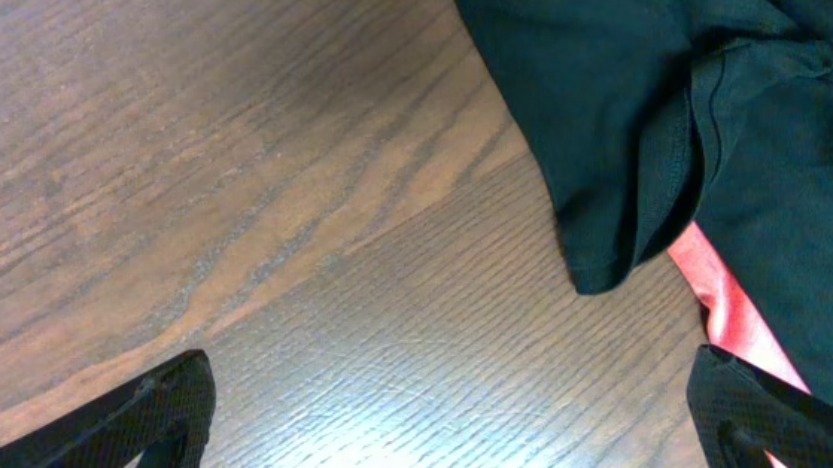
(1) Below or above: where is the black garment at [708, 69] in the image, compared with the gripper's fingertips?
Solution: above
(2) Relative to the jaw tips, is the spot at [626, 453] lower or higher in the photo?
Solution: lower
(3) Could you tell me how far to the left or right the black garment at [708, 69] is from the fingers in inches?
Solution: right by 5.0
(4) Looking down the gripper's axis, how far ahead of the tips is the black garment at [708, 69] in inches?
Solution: 6.8
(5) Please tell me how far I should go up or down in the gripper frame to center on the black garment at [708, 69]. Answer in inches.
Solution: up by 1.4
